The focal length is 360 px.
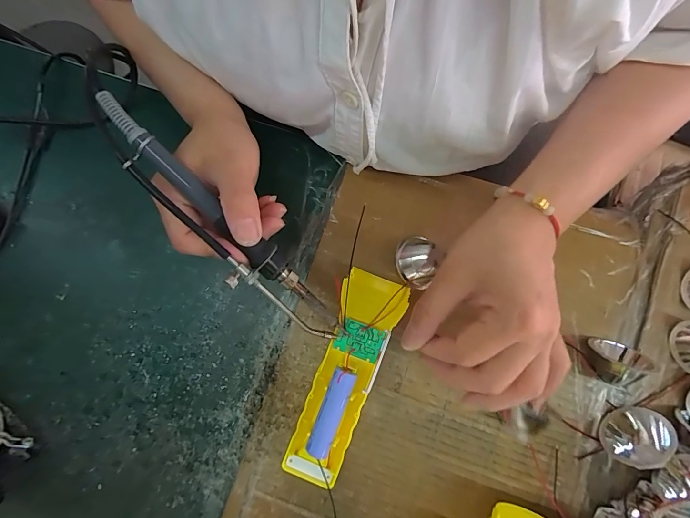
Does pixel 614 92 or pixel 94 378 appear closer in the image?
pixel 614 92

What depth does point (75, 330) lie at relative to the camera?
29.8 cm

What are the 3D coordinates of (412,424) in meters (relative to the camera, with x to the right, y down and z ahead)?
(0.054, 0.132, 0.288)

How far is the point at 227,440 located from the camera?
0.947 feet

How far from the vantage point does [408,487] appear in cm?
28.1

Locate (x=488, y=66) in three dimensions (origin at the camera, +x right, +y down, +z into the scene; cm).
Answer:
(7.8, -10.5, 19.5)

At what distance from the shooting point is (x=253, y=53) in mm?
210

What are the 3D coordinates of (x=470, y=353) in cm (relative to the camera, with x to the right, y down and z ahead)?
(7.2, 5.4, 20.7)

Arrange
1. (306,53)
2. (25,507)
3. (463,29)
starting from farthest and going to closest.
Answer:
(25,507) → (306,53) → (463,29)

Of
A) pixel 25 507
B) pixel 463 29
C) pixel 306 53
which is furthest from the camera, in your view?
pixel 25 507

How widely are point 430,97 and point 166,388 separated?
29.4 cm

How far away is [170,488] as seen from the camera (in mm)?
282

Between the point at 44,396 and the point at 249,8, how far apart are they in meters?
0.323

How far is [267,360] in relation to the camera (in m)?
0.299

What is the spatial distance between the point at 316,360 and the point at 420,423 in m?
0.096

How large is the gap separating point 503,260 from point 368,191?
140 mm

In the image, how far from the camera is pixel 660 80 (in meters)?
0.214

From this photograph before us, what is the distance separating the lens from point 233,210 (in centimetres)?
21.4

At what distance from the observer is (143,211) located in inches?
12.43

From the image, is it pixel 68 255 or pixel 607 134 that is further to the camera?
pixel 68 255

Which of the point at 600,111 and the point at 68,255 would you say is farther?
the point at 68,255

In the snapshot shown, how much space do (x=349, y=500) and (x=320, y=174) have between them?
0.875 ft

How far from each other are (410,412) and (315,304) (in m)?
0.123
